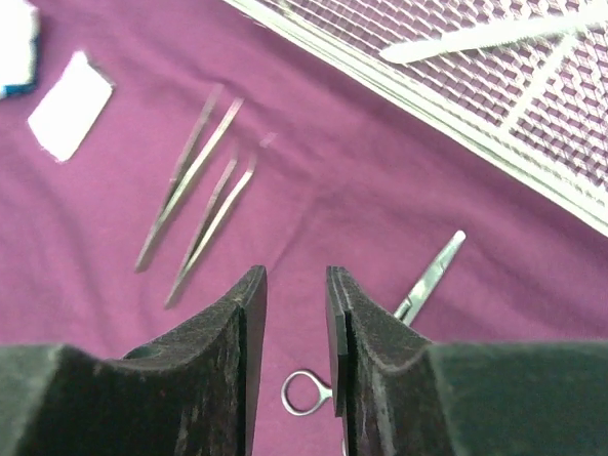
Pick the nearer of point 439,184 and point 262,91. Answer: point 439,184
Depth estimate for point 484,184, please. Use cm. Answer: 18.9
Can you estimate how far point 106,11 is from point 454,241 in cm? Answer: 26.5
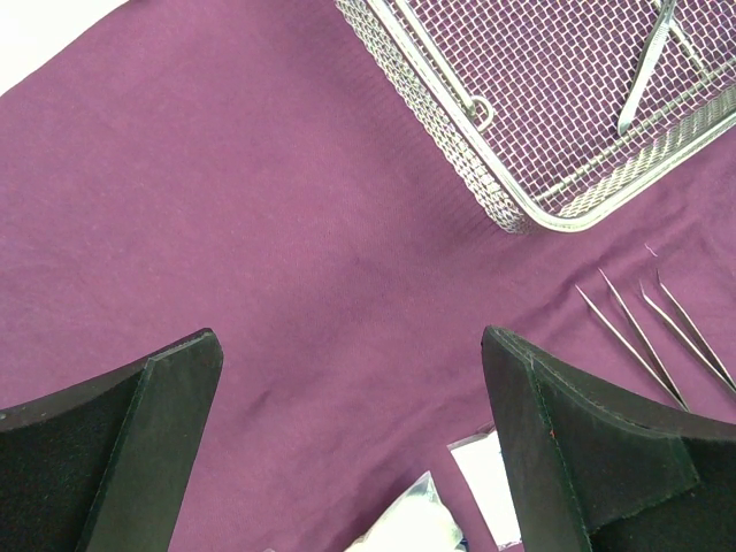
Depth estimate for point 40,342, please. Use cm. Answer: 26.5
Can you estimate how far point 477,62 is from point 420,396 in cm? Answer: 20.5
